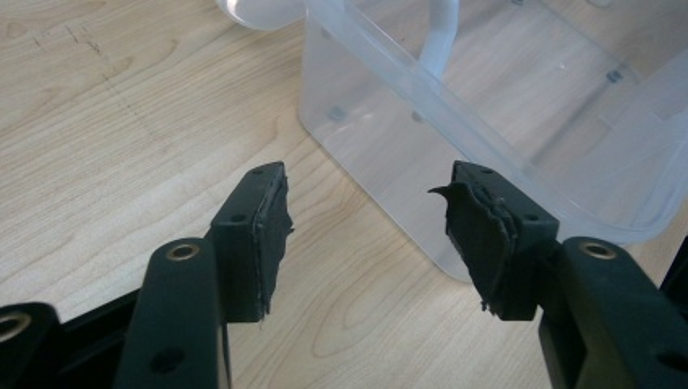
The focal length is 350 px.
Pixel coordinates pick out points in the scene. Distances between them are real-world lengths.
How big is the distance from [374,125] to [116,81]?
6.87 inches

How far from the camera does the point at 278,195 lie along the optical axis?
95 millimetres

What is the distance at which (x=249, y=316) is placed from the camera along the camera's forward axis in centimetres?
8.2

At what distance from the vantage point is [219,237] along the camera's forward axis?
7.7 centimetres

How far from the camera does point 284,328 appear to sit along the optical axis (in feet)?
0.60

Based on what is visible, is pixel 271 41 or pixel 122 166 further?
pixel 271 41

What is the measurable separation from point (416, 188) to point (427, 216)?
0.80 inches

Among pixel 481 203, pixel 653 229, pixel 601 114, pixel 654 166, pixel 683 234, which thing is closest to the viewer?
pixel 481 203

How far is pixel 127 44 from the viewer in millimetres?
241

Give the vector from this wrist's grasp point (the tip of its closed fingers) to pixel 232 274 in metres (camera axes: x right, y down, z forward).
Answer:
(-0.035, 0.016, -0.033)

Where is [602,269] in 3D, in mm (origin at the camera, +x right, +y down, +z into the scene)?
(48, 14, 65)

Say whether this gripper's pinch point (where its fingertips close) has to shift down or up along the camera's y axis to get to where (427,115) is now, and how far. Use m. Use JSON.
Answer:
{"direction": "up", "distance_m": 0.034}

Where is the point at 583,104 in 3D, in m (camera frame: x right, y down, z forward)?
(0.209, -0.079, 0.305)

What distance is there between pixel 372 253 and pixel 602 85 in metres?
0.28

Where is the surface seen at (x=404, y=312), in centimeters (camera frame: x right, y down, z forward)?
(3.4, 6.6, 19.9)

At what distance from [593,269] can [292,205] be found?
168mm

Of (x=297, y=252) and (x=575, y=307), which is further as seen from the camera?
(x=297, y=252)

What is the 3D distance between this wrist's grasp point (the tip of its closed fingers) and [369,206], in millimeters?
112

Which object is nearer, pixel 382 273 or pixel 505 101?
pixel 382 273

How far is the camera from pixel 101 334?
0.214 ft

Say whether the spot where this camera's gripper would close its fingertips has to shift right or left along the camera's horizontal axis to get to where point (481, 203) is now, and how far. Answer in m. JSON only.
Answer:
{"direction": "right", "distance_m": 0.025}

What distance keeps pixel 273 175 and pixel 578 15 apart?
0.42m

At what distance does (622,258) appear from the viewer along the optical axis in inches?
2.68

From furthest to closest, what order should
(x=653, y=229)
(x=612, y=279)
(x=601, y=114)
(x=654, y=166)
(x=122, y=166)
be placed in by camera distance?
1. (x=601, y=114)
2. (x=122, y=166)
3. (x=654, y=166)
4. (x=653, y=229)
5. (x=612, y=279)

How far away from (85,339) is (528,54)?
0.37 meters

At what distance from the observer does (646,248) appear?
0.819 feet

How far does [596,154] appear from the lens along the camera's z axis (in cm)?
28.1
